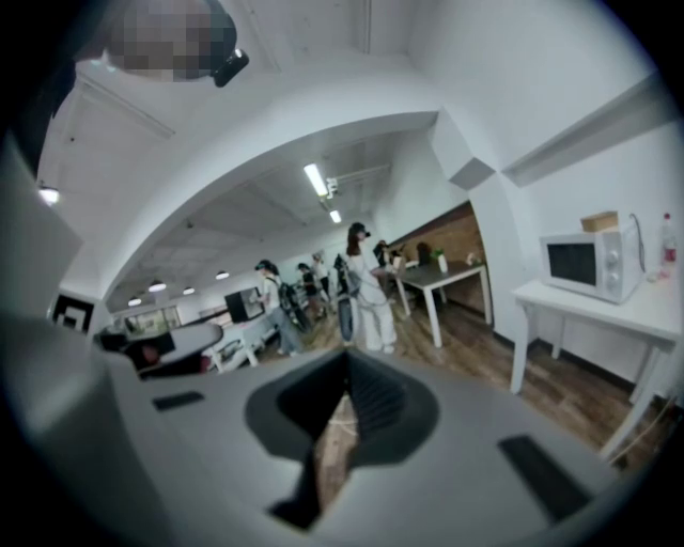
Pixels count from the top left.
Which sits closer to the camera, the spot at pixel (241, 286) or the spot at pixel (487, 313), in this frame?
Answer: spot at pixel (487, 313)
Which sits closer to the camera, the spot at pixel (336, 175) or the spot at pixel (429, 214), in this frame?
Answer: spot at pixel (429, 214)
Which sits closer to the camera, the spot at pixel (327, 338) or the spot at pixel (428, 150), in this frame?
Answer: spot at pixel (428, 150)
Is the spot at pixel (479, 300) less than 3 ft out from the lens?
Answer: No
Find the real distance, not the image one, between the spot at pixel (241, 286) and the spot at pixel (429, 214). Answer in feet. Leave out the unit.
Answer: 23.4
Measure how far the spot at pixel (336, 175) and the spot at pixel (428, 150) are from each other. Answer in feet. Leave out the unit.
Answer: 7.6
